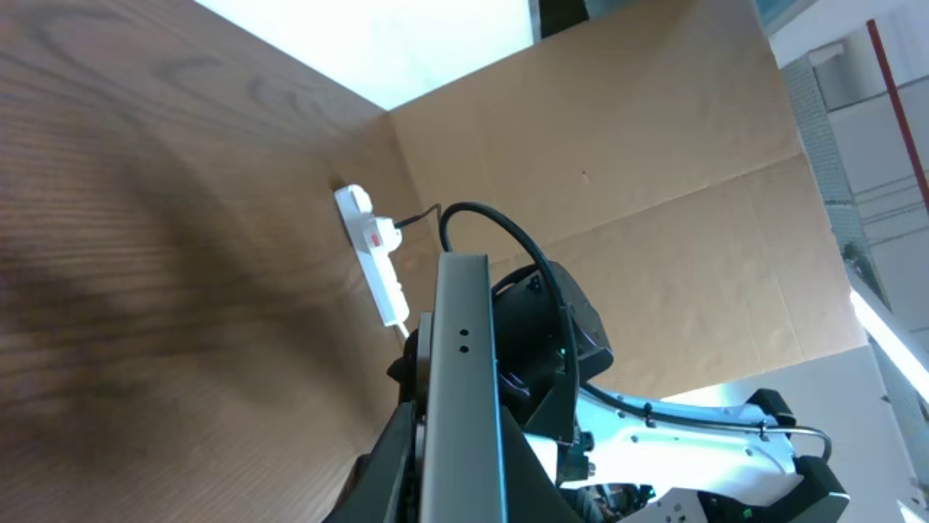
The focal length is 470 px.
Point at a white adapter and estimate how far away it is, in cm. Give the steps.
Position in the image: (375, 237)
Edge pixels: (355, 184), (407, 317)
Size in pixels = sqrt((407 - 355)^2 + (317 - 184)^2) = 143 px
Actual size ≈ 21.0 cm
Depth = focal length * actual size / size in pixels = 470 * 21.0 / 143 = 69.0 cm
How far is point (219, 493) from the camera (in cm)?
32.6
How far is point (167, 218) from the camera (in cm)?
36.5
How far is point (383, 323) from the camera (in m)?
0.687
